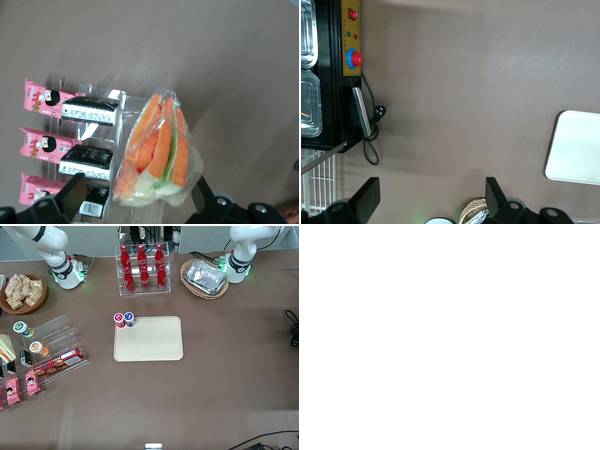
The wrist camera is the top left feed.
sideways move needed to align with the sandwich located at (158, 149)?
1.6 cm to the right
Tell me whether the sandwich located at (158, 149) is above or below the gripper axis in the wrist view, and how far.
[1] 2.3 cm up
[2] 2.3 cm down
1
